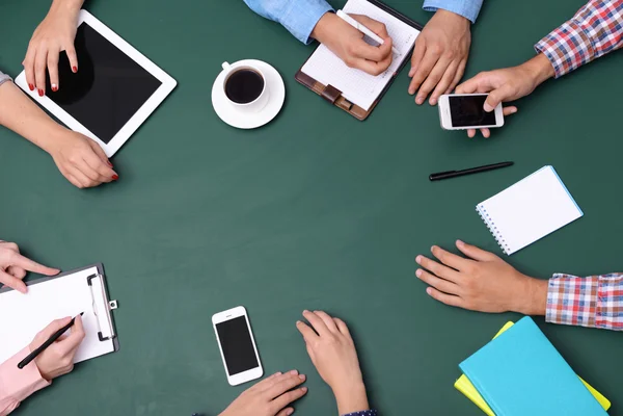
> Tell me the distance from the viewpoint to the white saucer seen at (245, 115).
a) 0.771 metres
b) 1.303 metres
b) 1.303 metres
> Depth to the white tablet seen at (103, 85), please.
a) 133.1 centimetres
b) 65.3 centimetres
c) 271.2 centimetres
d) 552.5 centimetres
a) 133.1 centimetres
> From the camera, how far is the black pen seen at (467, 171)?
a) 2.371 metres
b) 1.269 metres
b) 1.269 metres
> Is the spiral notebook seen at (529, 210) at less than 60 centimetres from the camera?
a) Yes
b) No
b) No
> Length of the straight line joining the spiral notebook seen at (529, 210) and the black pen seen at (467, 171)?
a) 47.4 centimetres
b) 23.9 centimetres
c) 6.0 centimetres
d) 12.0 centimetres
d) 12.0 centimetres
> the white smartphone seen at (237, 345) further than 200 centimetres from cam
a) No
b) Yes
a) No
